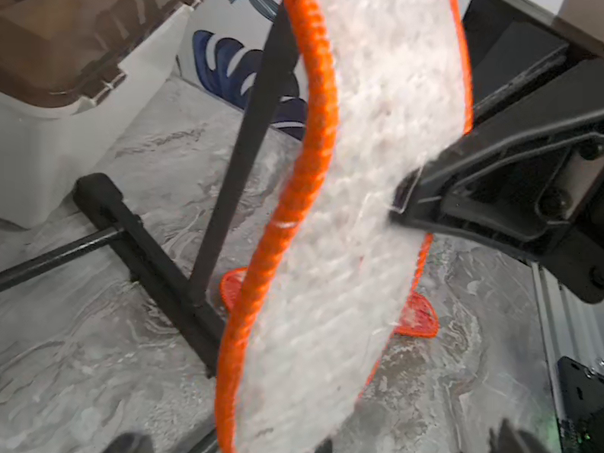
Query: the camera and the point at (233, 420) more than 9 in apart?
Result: no
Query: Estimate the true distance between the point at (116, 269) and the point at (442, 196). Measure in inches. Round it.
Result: 15
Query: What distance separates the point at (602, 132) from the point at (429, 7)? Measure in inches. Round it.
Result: 3
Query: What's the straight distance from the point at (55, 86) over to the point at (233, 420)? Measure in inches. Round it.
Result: 12
